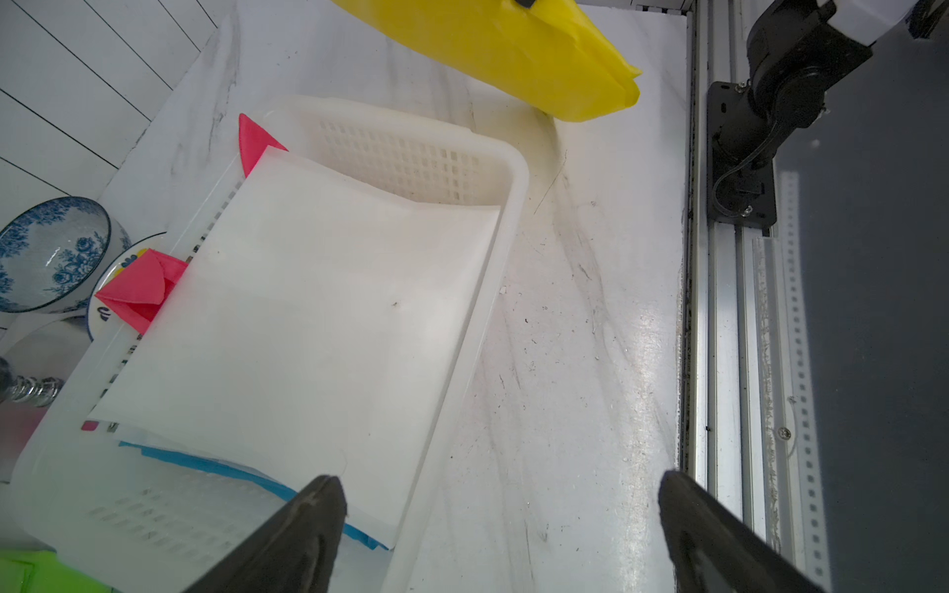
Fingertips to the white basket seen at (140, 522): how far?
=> 26.3 cm
